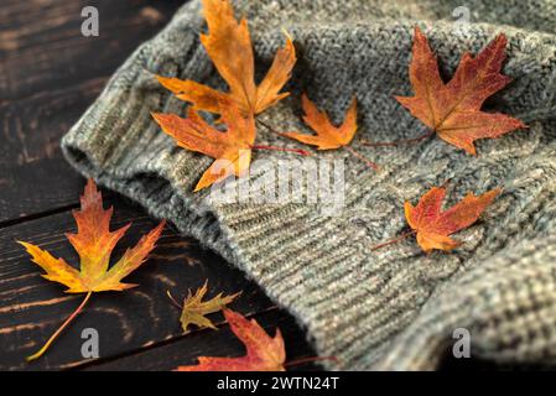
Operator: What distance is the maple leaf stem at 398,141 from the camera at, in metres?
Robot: 0.669m or so.
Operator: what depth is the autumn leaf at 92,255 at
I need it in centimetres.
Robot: About 62.8cm.
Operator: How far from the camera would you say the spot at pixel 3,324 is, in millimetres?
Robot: Roughly 606mm.
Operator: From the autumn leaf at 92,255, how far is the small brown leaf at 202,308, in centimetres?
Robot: Around 7.5cm, point to point.
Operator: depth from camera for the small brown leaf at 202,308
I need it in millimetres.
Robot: Approximately 606mm.
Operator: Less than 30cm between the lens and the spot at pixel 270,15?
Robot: No
